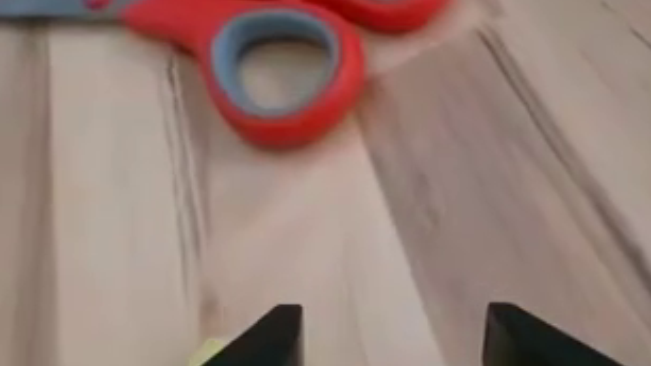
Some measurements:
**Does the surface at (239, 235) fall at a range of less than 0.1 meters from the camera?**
No

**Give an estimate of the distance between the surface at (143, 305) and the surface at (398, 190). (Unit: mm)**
66

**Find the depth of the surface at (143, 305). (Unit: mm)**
163

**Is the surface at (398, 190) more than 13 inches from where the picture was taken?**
No

